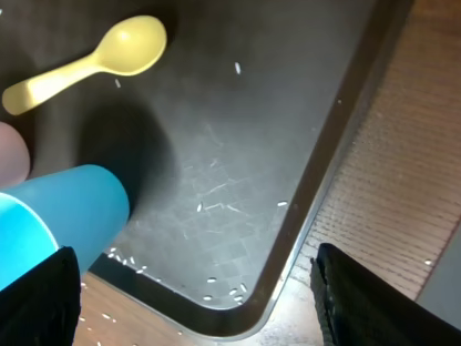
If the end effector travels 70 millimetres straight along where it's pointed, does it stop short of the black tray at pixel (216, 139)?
Yes.

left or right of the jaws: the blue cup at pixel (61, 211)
Left.

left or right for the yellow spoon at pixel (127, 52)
Left.

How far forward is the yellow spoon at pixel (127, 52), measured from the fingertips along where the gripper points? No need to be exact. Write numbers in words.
One hundred fifty-nine millimetres.

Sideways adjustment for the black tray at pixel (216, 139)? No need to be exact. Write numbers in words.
Sixteen millimetres right.

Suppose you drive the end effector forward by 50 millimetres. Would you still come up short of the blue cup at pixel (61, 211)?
Yes.

